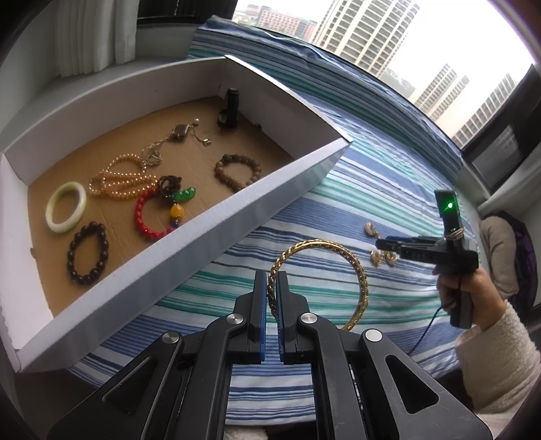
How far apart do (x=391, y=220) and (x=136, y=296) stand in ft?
1.441

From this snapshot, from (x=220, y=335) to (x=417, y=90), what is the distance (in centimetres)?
102.1

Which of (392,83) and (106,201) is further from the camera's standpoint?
(392,83)

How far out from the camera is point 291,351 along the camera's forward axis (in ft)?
0.215

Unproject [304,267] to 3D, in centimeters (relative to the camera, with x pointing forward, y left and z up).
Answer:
(26.9, -4.7, -5.7)

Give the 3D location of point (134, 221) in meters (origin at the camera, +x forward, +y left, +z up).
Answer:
(0.220, 0.166, 0.004)

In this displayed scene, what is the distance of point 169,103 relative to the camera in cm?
32.7

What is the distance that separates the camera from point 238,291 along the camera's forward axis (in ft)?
0.747

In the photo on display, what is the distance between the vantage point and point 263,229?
27.6 centimetres

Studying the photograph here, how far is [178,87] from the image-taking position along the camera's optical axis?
30.8 cm

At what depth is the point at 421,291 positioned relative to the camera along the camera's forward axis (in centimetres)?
31.9

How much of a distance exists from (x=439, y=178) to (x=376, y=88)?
0.454 m

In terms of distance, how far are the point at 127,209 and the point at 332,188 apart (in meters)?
0.330

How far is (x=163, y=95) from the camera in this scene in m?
0.299

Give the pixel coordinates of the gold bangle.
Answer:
[351,267]

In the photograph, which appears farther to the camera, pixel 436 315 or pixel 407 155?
pixel 407 155

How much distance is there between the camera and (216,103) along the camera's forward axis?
0.378m
